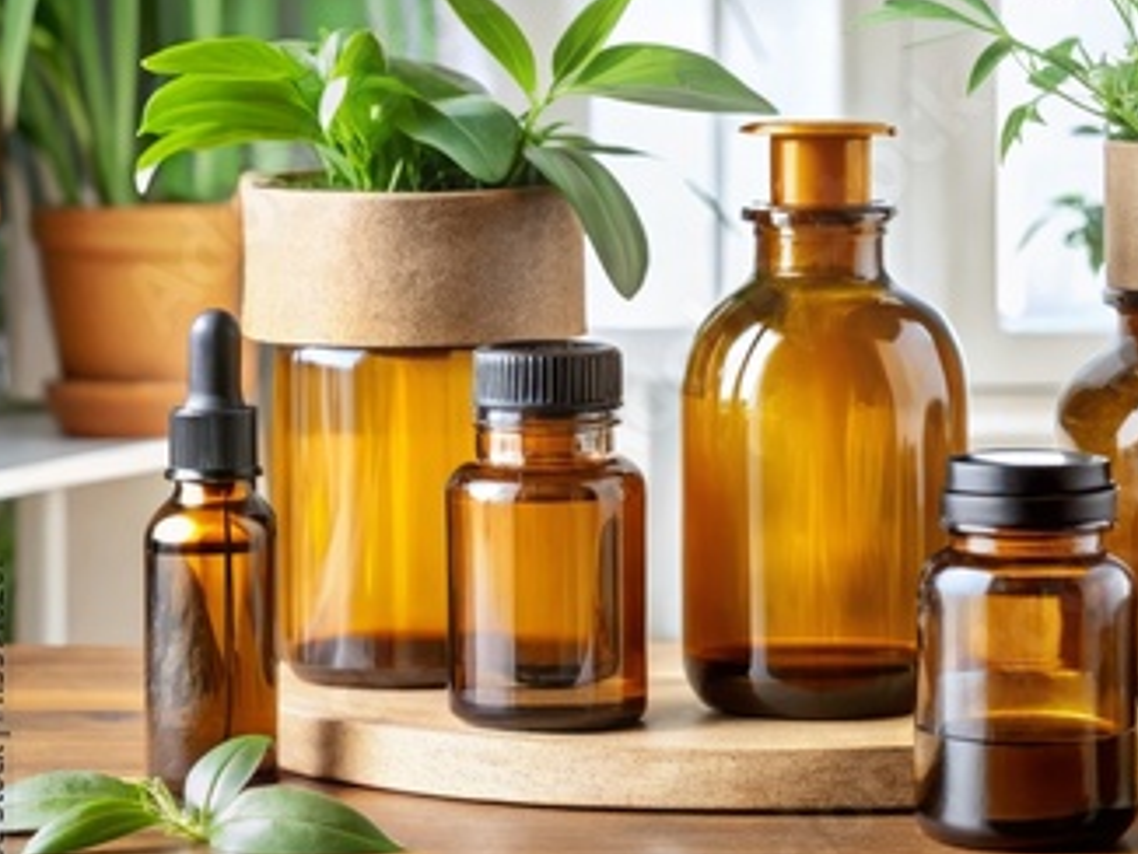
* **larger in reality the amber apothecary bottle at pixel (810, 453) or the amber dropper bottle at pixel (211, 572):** The amber apothecary bottle.
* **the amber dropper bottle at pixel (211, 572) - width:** 0.027m.
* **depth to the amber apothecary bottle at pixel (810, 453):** 1.040m.
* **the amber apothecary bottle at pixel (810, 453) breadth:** 0.061m.
